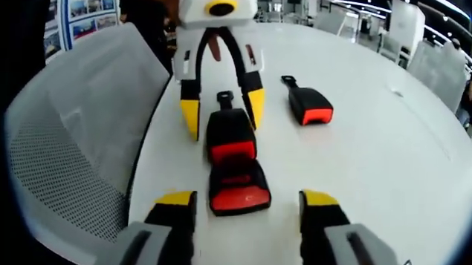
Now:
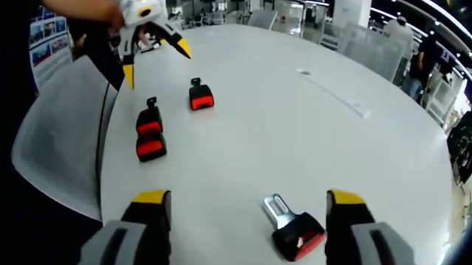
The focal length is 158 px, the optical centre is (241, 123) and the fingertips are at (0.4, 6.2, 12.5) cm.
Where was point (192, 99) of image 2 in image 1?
[302, 107]
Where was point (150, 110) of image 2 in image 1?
[230, 114]
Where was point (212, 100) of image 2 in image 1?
[331, 115]
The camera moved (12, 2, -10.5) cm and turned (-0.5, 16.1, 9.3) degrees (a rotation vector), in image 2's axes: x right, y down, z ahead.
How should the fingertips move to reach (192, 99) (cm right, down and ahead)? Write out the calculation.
In image 1: (302, 107)
Lens distortion: too large to triangulate
Depth ~ 30.4 cm
Right of the camera ~ -10.0 cm
Down from the camera ~ -5.0 cm
Offset = (right, down, depth) - fingertips = (-10.0, -5.0, 30.4) - (0.4, 6.2, 12.5) = (-10.4, -11.2, 17.9) cm
If I closed now, would that point be between the fingertips? no
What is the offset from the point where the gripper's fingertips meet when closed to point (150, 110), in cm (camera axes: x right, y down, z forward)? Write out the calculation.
In image 1: (230, 114)
Lens distortion: too large to triangulate
Depth ~ 27.5 cm
Right of the camera ~ -18.2 cm
Down from the camera ~ -2.5 cm
Offset = (right, down, depth) - fingertips = (-18.2, -2.5, 27.5) - (0.4, 6.2, 12.5) = (-18.6, -8.7, 15.0) cm
If I closed now, would that point be between the fingertips? no
